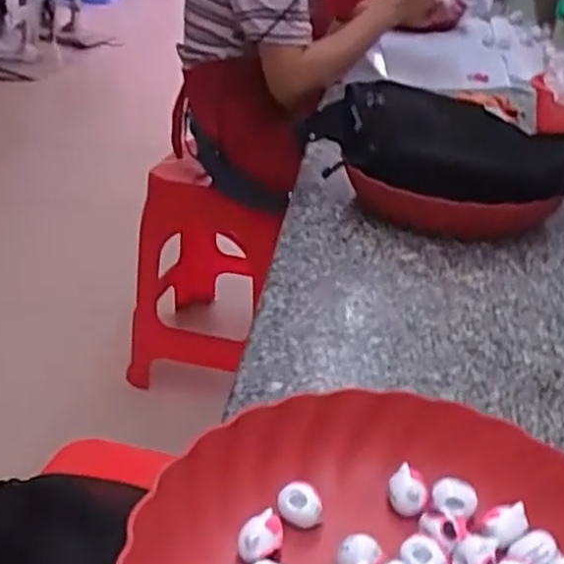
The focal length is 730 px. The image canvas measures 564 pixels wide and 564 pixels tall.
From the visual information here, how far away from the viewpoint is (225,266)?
212.4cm

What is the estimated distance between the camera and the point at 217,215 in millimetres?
1656

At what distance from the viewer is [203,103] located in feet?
4.92

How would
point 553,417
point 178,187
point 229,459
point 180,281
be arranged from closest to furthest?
point 229,459 → point 553,417 → point 178,187 → point 180,281

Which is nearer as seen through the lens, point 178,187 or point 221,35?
point 221,35

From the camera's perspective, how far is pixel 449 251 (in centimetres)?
72.4

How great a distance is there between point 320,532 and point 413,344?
21.0 cm

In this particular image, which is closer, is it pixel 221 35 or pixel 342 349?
pixel 342 349

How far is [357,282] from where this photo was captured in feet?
2.16

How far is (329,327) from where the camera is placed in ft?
1.93

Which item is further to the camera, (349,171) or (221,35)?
(221,35)

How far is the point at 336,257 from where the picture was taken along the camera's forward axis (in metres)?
0.71

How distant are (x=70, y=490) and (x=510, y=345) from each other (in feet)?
1.41

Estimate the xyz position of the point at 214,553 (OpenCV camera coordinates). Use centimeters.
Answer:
(-3.5, 13.9, 36.5)

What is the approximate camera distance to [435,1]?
4.427 feet

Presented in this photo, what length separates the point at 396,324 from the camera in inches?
23.21

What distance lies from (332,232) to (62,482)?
1.194 feet

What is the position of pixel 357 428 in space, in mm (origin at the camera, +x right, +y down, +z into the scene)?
(45, 87, 426)

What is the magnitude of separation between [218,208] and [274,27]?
524mm

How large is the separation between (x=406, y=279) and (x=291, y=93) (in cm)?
75.9

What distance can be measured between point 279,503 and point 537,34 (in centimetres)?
151.6

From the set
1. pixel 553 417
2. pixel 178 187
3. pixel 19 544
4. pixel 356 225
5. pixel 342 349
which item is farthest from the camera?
pixel 178 187

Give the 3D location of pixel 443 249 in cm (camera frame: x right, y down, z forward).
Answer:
(16.2, -3.3, 72.9)
